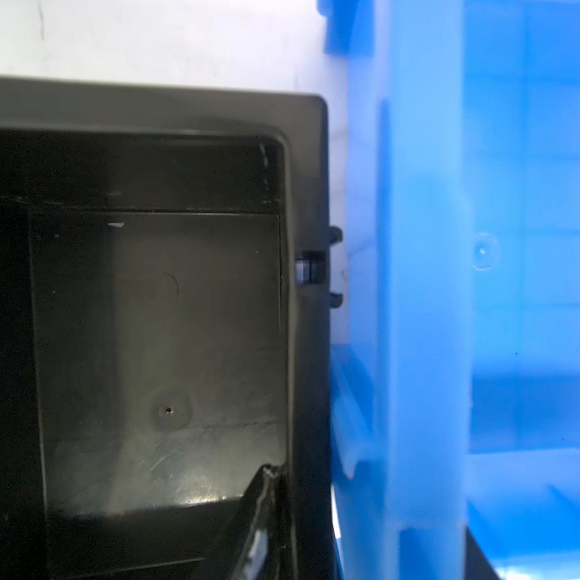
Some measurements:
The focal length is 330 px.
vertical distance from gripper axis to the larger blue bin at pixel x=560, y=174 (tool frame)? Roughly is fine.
Up: 64 mm.

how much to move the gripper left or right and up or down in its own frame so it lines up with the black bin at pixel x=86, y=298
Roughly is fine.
Left: 98 mm; up: 25 mm.

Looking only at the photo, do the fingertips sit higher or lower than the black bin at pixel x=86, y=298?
Lower.

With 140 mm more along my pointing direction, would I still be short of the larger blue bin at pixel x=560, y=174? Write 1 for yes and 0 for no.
0

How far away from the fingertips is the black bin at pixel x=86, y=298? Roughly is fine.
116 mm.

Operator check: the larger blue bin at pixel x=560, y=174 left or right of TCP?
Right.

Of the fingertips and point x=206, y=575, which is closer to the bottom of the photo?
Point x=206, y=575.

